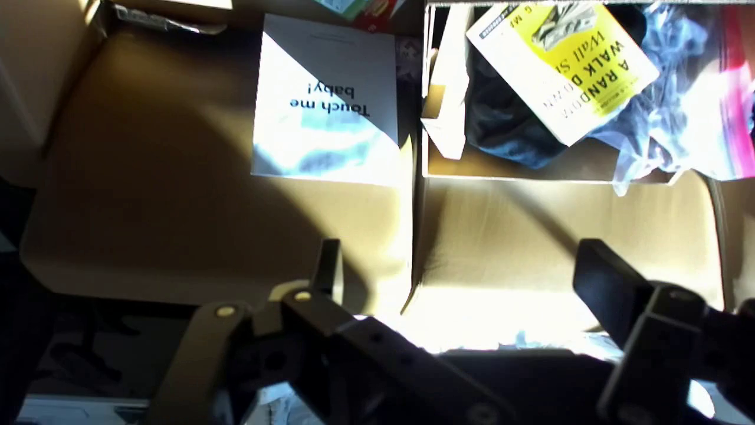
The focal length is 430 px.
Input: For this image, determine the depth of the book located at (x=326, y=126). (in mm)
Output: ~693 mm.
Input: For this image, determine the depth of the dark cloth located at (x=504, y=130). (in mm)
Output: ~663 mm.
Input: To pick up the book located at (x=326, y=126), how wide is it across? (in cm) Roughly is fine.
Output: ~23 cm.
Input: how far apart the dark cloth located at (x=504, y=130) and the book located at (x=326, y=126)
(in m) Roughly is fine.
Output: ~0.28 m.
